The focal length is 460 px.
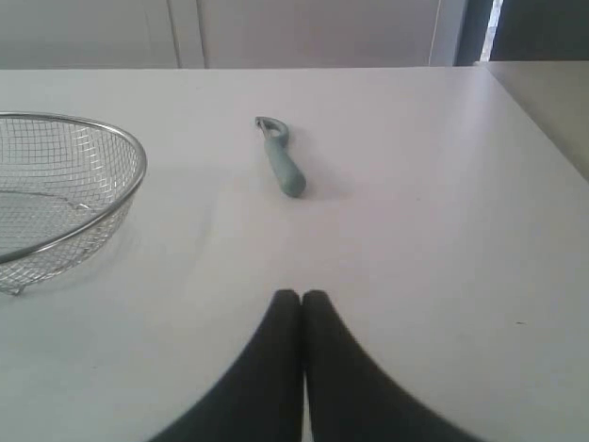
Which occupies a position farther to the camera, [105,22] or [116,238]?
[105,22]

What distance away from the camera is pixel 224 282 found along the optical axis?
0.348 m

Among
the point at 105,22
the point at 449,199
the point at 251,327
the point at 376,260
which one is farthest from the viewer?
the point at 105,22

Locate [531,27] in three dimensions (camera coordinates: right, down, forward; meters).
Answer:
(0.427, -0.349, 0.835)

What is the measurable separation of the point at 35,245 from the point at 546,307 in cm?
34.0

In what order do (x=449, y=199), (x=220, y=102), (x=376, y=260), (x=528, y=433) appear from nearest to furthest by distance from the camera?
(x=528, y=433) → (x=376, y=260) → (x=449, y=199) → (x=220, y=102)

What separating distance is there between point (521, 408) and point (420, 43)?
0.761 metres

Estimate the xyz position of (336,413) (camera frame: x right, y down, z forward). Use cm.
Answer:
(0.6, 2.7, 6.8)

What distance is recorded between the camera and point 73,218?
40.6 cm

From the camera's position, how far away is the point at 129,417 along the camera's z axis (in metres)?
0.263

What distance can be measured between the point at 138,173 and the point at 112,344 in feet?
0.408

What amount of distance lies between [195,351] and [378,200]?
0.220m

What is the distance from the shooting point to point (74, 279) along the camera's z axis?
0.348 m

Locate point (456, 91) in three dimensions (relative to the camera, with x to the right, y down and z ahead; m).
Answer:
(0.227, -0.181, 0.647)

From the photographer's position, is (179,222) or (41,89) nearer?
(179,222)

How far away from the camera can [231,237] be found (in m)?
0.390

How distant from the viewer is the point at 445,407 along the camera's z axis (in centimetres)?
26.9

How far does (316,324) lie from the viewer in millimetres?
98

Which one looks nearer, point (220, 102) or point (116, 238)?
point (116, 238)

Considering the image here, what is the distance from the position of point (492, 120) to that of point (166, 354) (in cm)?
47.6

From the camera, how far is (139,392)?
0.905ft

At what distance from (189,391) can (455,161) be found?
0.355 metres

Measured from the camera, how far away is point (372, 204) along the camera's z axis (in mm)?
428
